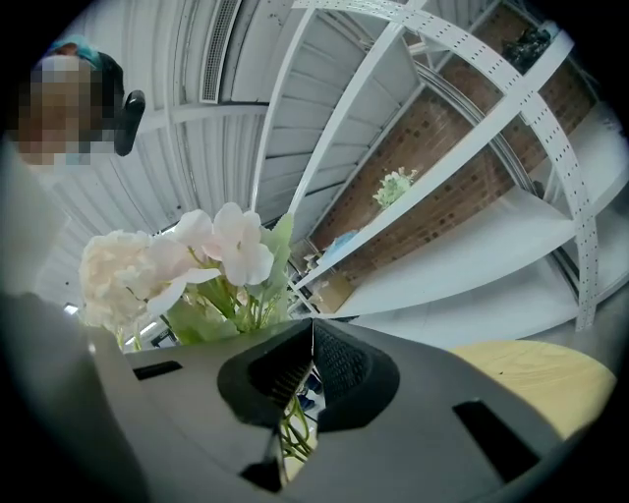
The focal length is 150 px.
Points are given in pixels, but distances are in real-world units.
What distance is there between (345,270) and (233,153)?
2.221 meters

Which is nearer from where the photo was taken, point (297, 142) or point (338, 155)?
point (338, 155)

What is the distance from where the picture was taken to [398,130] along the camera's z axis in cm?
78.7

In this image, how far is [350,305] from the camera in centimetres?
119.3

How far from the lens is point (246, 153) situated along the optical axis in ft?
6.062

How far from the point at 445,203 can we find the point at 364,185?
66.0 cm

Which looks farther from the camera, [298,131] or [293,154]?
[293,154]

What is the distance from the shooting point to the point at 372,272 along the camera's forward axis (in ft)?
5.009

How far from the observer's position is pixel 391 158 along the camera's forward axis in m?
0.930

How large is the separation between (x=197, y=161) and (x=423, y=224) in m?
2.501

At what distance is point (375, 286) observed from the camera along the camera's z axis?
1.161 metres

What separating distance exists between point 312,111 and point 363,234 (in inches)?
37.61

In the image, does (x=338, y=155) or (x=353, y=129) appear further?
(x=338, y=155)

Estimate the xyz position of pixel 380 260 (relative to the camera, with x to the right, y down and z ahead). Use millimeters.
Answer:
(682, 116, 1445)

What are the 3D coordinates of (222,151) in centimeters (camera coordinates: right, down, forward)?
(-120.1, -128.5, 155.7)

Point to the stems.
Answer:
(292, 432)

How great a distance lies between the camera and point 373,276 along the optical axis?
1.406m

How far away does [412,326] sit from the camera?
96.5 cm
